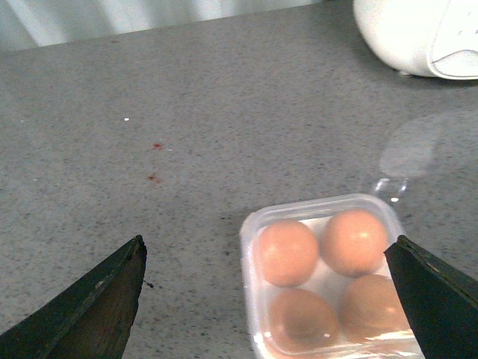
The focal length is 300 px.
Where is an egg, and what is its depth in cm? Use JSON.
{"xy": [354, 239], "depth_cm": 17.8}
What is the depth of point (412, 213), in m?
0.248
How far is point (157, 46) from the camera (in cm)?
46.7
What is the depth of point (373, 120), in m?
0.319
